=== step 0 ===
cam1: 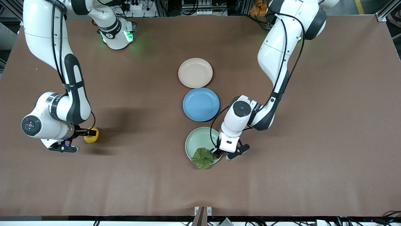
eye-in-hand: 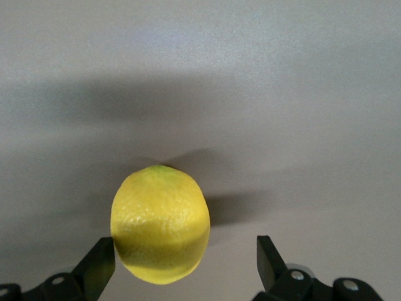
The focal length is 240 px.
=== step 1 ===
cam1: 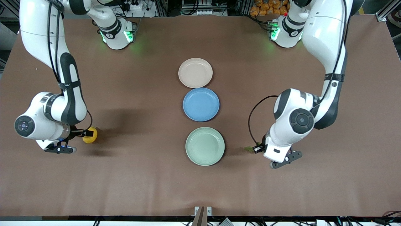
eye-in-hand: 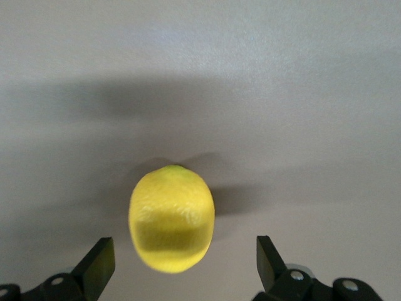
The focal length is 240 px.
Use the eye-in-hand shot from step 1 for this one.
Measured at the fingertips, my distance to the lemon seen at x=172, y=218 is 2.5 cm.
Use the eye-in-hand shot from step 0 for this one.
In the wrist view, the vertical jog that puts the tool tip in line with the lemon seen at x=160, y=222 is 2.6 cm up.
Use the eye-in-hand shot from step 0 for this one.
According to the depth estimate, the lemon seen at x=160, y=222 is 12.9 cm from the camera.
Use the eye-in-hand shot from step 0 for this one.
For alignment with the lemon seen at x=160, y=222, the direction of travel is left.
